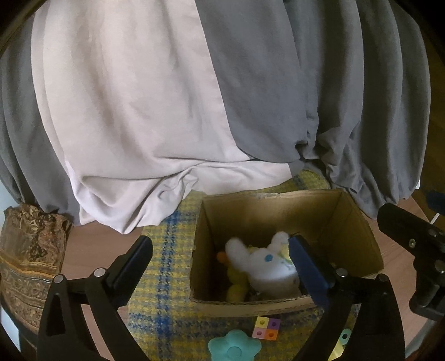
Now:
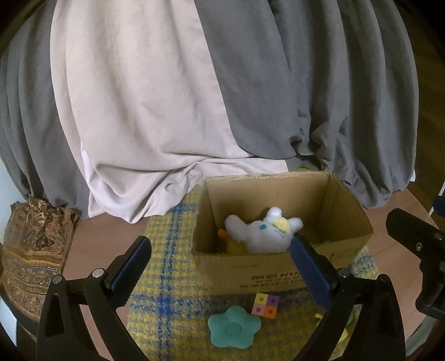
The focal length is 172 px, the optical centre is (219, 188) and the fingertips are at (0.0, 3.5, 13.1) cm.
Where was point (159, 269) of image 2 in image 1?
[155, 287]
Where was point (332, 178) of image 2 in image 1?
[344, 197]
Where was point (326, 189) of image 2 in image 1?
[335, 207]
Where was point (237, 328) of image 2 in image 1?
[237, 352]
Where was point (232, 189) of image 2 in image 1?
[233, 209]
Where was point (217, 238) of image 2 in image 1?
[216, 262]
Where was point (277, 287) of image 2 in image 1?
[278, 311]
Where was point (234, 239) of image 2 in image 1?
[235, 267]
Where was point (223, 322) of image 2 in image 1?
[224, 346]
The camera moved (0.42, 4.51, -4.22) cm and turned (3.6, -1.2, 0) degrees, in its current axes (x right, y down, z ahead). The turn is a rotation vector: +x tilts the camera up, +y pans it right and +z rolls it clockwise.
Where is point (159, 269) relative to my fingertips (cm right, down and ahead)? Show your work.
Match in image 1: (155, 287)
Lens distortion: too large to triangulate
Depth by eye: about 31.5 cm
Right of the camera: about -12.7 cm
Down from the camera: about 17.0 cm
From the fingertips = (right, down, depth) - fingertips = (-12.7, 17.0, 31.5) - (0.0, 3.5, 13.1) = (-12.7, 13.5, 18.4) cm
Between the fingers? no
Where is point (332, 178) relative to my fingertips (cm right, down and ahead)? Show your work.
Match in image 1: (344, 197)
Lens distortion: too large to triangulate
Depth by eye: about 25.4 cm
Right of the camera: about 19.8 cm
Down from the camera: about -1.7 cm
From the fingertips = (right, down, depth) - fingertips = (19.8, -1.7, 25.4) - (0.0, 3.5, 13.1) = (19.8, -5.2, 12.3) cm
Between the fingers? no
